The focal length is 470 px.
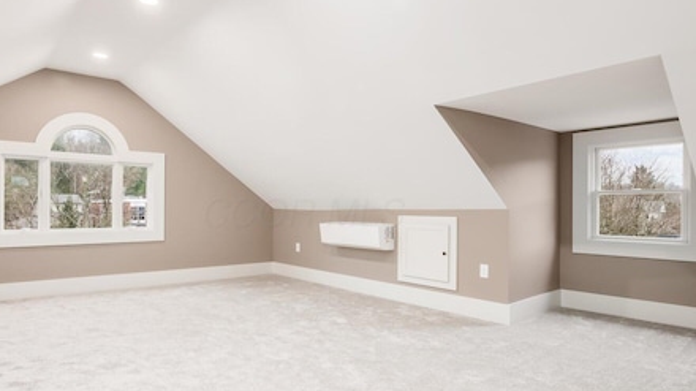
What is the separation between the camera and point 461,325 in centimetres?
409

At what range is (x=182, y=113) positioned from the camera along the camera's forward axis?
5.50 metres

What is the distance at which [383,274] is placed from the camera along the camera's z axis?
529 cm

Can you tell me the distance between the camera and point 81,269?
16.9 feet

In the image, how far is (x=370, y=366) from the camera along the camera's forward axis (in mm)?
2965

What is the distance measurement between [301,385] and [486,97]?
2.33 m

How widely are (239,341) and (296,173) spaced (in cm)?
256

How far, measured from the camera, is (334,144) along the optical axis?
4677 millimetres

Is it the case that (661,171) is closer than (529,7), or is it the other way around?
(529,7)

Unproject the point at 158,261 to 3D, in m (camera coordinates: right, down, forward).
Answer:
(-2.41, 0.85, 5.75)

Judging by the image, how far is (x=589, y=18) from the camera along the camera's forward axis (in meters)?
2.56

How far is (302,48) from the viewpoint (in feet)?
11.8

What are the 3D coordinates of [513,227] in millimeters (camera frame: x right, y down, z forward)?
(1455, 289, 4349)

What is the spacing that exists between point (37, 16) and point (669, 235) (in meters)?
5.45

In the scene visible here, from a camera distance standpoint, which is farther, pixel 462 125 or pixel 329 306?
pixel 329 306

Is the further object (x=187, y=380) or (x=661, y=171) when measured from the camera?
(x=661, y=171)

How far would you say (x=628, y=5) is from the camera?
7.97ft

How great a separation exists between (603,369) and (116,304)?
4.18 metres

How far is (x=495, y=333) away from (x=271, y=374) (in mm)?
1990

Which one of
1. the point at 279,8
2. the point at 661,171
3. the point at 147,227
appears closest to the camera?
the point at 279,8

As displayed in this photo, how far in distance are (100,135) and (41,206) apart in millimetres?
1063

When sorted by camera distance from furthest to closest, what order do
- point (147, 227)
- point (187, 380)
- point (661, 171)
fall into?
point (147, 227) → point (661, 171) → point (187, 380)

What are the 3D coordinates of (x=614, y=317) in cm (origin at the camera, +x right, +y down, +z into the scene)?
(243, 113, 454)
